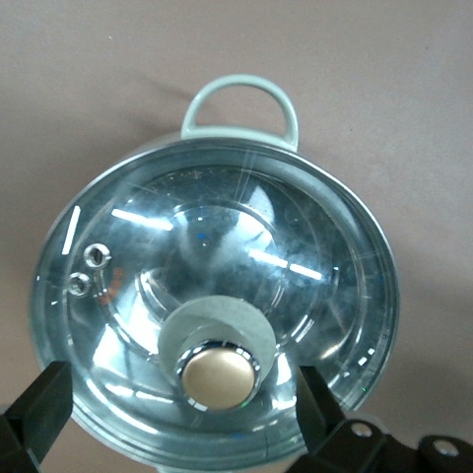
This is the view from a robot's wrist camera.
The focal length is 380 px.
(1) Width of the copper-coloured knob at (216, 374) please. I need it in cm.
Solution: Around 3.7 centimeters across.
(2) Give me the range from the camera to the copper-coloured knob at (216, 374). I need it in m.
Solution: Depth: 0.192 meters.
